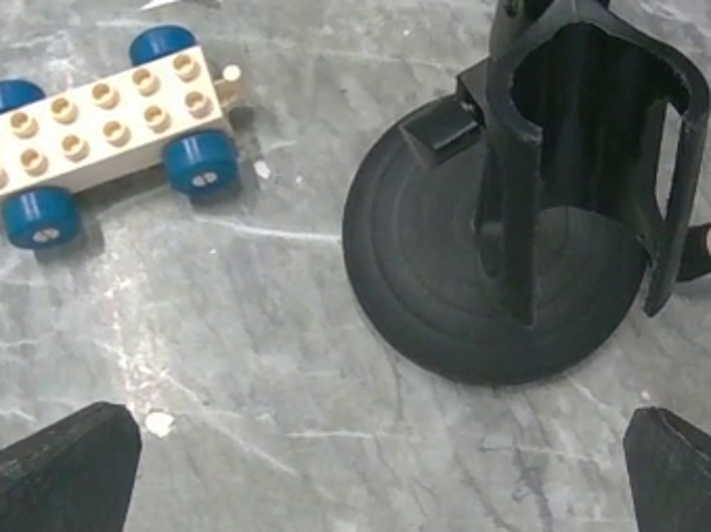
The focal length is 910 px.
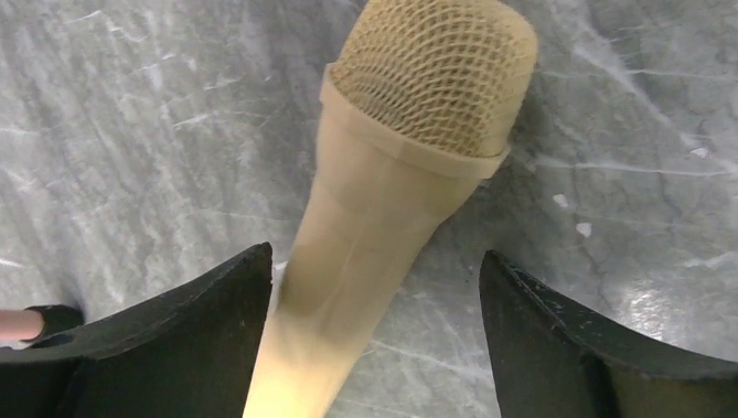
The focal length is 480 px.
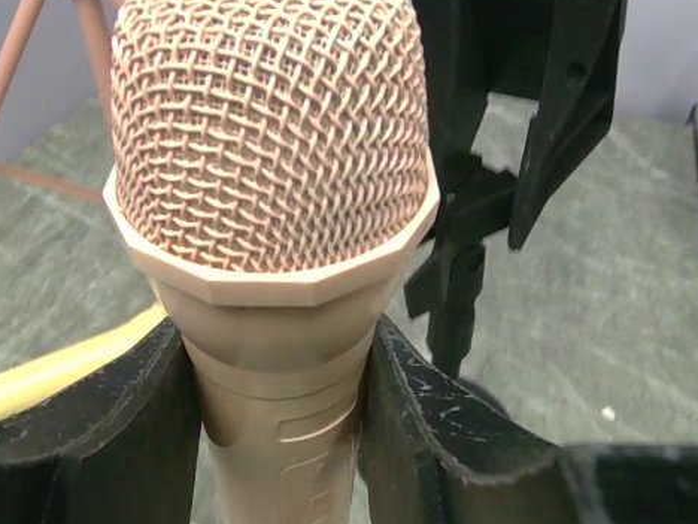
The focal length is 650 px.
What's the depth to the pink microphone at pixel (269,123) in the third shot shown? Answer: 76mm.
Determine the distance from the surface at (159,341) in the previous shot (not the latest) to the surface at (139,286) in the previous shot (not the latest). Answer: 165mm.
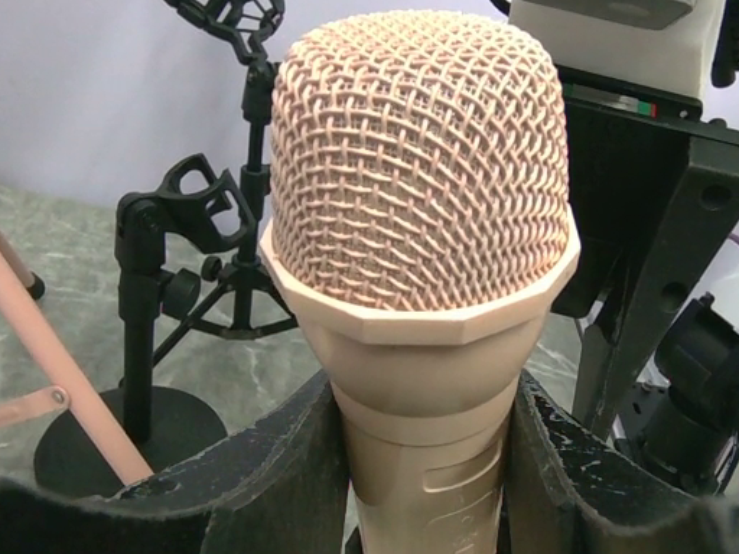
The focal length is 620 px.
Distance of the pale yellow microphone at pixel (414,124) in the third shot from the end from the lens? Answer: 101mm.
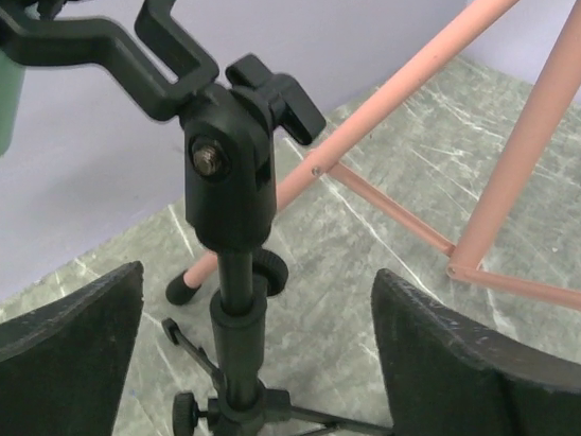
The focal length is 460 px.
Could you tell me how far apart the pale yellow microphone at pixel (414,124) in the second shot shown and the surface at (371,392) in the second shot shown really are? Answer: 127mm.
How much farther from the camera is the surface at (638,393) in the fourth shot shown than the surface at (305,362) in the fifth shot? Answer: 256mm.
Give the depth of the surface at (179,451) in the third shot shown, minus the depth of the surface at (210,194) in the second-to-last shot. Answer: -247mm.
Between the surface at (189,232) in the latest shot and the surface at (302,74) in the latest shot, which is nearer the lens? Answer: The surface at (189,232) in the latest shot.
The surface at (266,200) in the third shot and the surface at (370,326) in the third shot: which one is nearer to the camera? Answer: The surface at (266,200) in the third shot.
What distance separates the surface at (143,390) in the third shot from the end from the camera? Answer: 93mm.
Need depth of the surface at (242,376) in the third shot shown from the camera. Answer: 105mm.
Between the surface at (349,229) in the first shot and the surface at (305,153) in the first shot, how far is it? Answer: 39mm.
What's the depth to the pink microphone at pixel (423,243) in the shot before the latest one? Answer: 82mm.
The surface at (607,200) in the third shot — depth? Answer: 641mm.
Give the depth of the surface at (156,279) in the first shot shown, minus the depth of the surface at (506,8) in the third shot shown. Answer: 89mm.
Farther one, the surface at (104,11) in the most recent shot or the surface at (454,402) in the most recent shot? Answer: The surface at (104,11) in the most recent shot.
